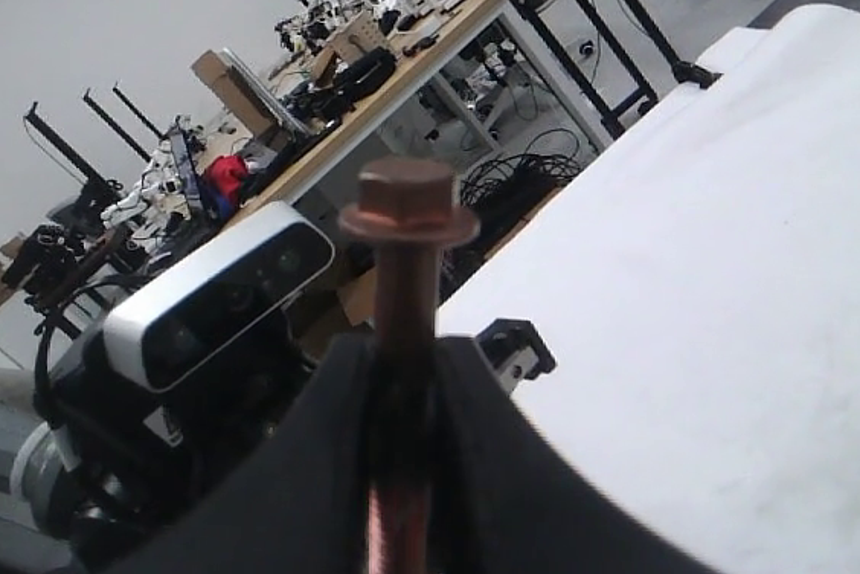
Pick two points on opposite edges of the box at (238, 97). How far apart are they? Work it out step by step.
True span ≈ 27.4 cm
Opposite edges: (200, 56), (269, 130)
Span in pixels = √((269 - 200)² + (130 - 56)²) = 101 px
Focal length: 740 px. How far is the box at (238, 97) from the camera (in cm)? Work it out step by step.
Depth = focal length · true span / span in pixels = 740 · 27.4 / 101 = 200.8 cm
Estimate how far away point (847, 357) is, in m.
0.40
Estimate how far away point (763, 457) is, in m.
0.39
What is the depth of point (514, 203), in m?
2.17
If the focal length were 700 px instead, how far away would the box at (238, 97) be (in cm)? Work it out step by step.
Depth = focal length · true span / span in pixels = 700 · 27.4 / 101 = 189.9 cm
